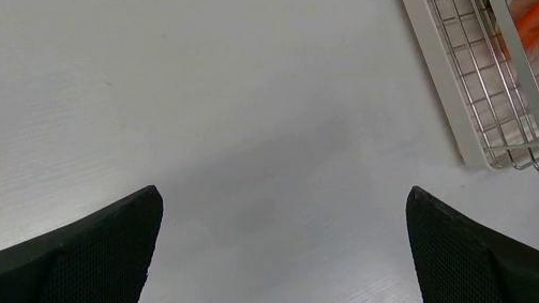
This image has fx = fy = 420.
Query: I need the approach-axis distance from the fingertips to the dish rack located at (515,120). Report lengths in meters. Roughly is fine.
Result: About 0.22 m.
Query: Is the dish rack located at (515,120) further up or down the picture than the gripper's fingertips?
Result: In the picture, the dish rack located at (515,120) appears further up.
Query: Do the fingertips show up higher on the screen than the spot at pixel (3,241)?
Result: Yes.
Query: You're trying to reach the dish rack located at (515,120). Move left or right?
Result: For the dish rack located at (515,120), it's right.
